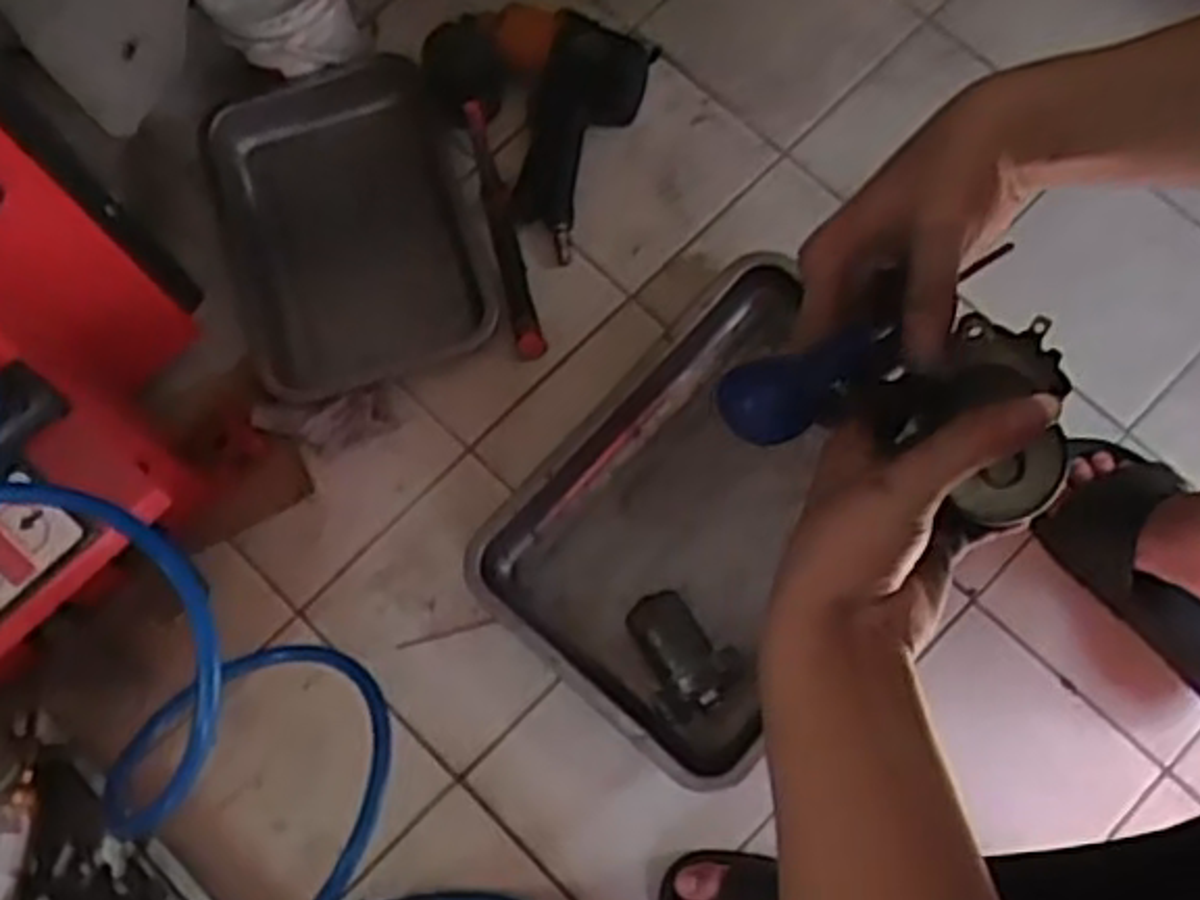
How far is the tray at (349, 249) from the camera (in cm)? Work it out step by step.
Edges: (296, 79), (394, 380)
Real size ≈ 28.4 cm
Size in the image = √((394 - 296)² + (380 - 79)²) = 317 px
Focal length ≈ 1210 px
Distance from the camera = focal length · real size / size in the image = 1210 · 28.4 / 317 = 108.4 cm
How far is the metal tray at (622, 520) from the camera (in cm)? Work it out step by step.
Edges: (793, 264), (480, 601)
Real size ≈ 38.3 cm
Size in the image = √((793 - 480)² + (601 - 264)²) = 460 px
Distance from the camera = focal length · real size / size in the image = 1210 · 38.3 / 460 = 100.7 cm
